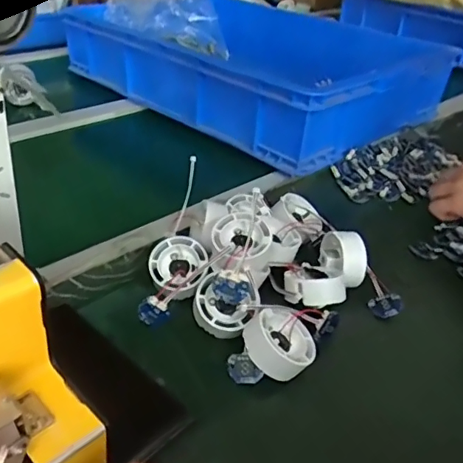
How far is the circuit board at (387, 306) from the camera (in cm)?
47.8
